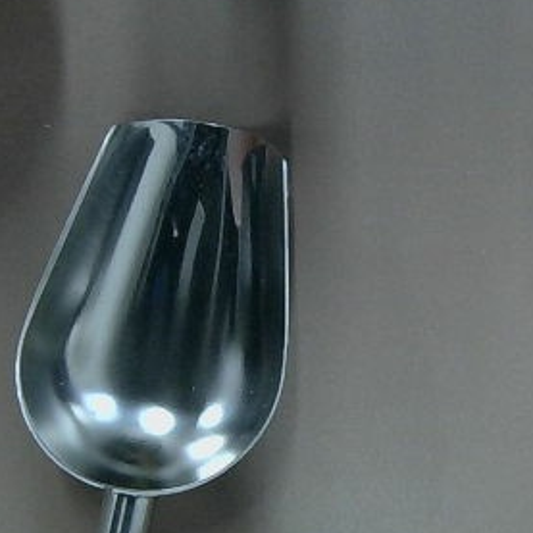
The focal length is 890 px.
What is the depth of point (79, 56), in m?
0.36
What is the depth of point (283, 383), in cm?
36.6
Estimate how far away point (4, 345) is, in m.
0.36
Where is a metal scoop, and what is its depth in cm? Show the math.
Pixel: (151, 358)
Edges: (17, 380), (221, 471)
Span in pixels = sqrt((221 - 17)**2 + (471 - 380)**2) = 223 px
Physical span ~ 8.2 cm
Depth = focal length * physical span / span in pixels = 890 * 8.2 / 223 = 32.7 cm
